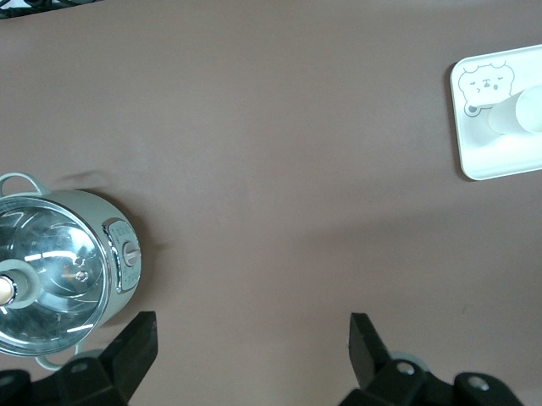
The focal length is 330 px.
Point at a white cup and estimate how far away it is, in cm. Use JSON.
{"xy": [518, 114], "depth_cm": 51.2}
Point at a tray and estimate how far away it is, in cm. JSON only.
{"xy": [484, 79], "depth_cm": 59.2}
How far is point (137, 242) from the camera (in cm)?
57.5
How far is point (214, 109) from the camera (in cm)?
59.3
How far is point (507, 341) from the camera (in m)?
0.639
